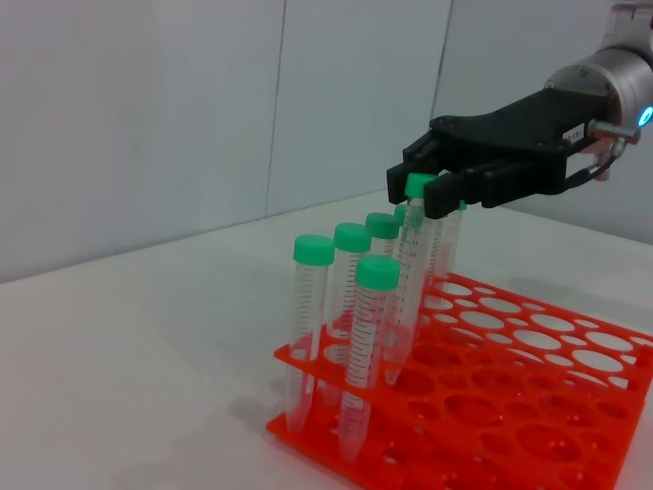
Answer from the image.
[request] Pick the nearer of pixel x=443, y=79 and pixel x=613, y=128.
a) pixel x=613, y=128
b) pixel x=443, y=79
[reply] a)
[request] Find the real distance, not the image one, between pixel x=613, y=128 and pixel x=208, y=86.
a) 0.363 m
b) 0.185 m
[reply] a)
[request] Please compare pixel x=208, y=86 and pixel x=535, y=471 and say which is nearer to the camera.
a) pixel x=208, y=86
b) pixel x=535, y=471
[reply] b)
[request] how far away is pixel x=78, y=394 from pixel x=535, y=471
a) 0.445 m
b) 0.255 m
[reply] b)
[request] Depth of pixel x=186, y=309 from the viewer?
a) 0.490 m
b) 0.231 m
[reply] a)
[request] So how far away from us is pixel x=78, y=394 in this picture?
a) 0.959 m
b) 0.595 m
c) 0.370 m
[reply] c)
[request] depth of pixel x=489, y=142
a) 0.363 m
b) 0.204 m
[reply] a)
